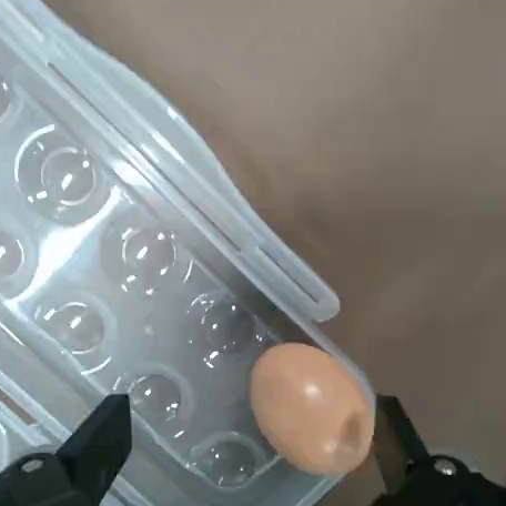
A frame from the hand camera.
Q1. Is 0.8 cm more than the distance from the fingertips to the brown egg? Reply YES or NO.
A1. NO

